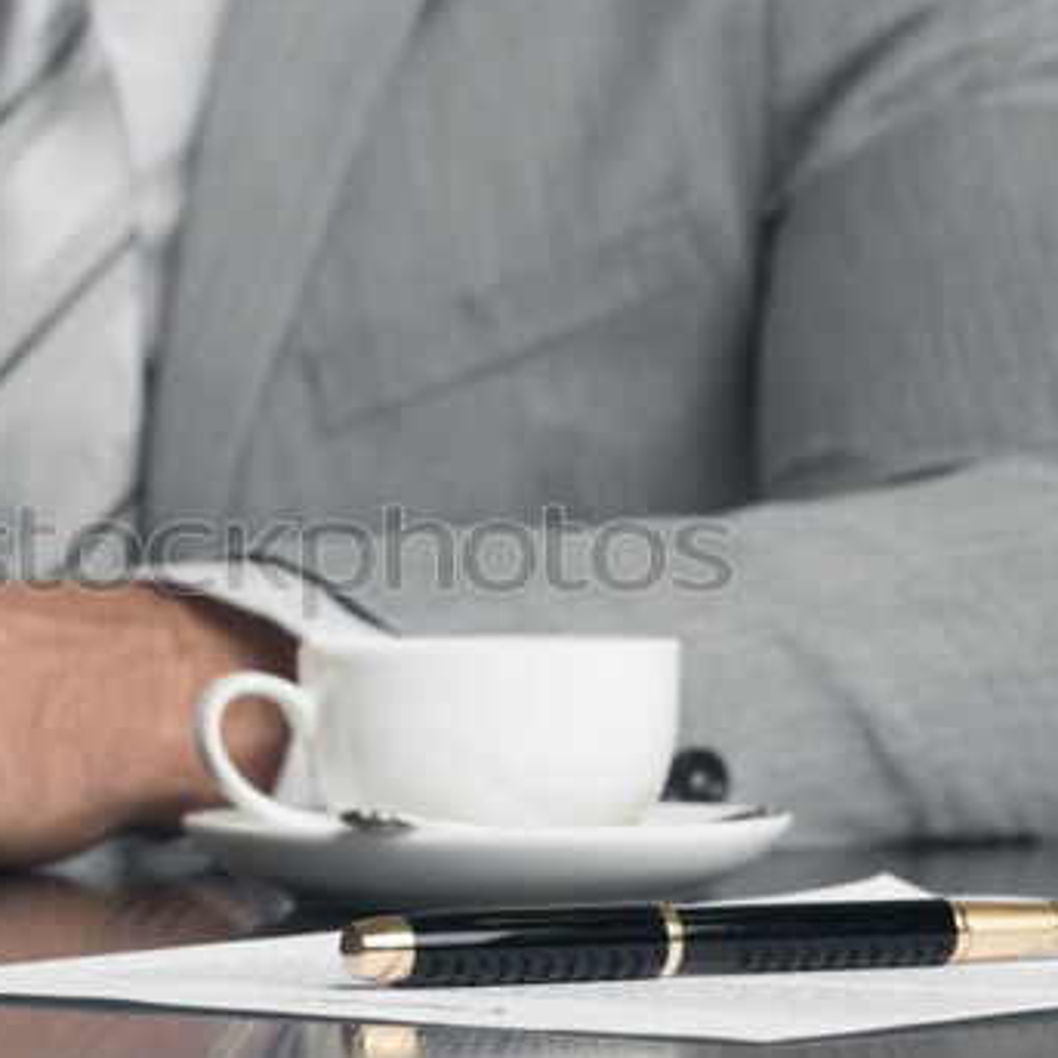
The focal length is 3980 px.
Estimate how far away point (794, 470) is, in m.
1.155
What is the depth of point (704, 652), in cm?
94.3
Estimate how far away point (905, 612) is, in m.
0.971
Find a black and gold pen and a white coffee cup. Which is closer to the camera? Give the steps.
Black and gold pen: pixel (710, 936), depth ≈ 66.6 cm
White coffee cup: pixel (470, 729), depth ≈ 80.9 cm
Compare the depths: 66.6 < 80.9
Closer: black and gold pen
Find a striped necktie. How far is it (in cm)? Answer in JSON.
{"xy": [20, 217], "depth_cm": 117.6}
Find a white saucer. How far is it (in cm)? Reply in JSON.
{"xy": [491, 859], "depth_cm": 77.3}
